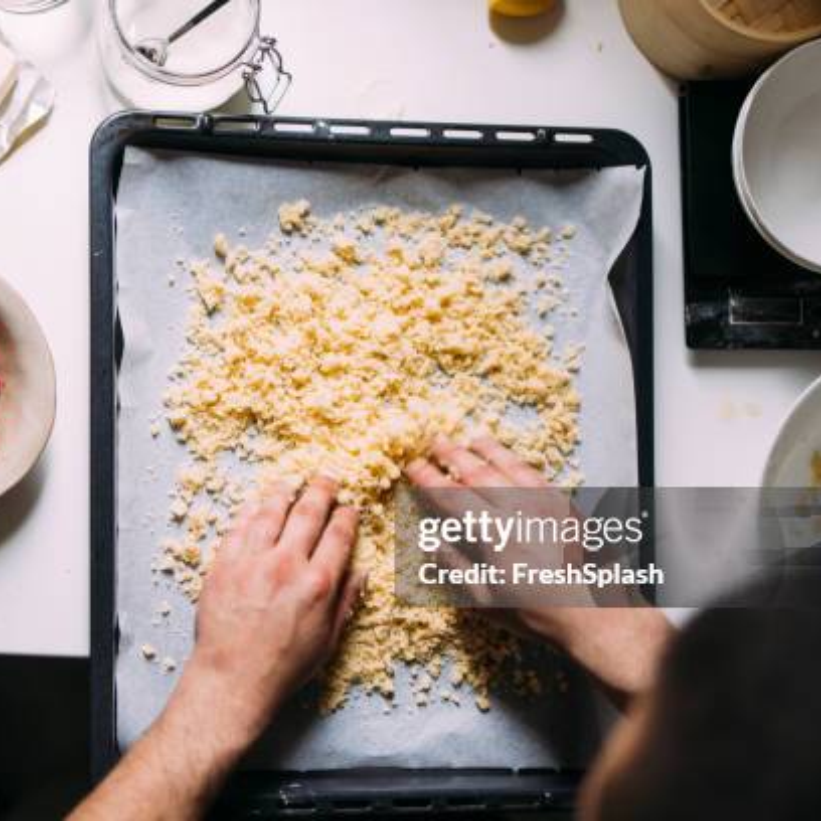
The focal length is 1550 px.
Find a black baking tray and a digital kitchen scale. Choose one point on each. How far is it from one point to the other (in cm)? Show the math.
Black baking tray: at (103, 413), depth: about 100.8 cm
Digital kitchen scale: at (737, 250), depth: about 105.1 cm
Offset in the image plane: about 43.8 cm
Depth offset = 105.1 - 100.8 = 4.3 cm
Straight-line distance = sqrt(offset in the image plane^2 + depth offset^2) = sqrt(43.8^2 + 4.3^2) = 44.0 cm
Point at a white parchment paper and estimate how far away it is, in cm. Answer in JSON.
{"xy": [151, 463], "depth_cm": 101.6}
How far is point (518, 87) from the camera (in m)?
1.076
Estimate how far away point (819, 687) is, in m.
0.734
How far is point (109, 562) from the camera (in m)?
1.003
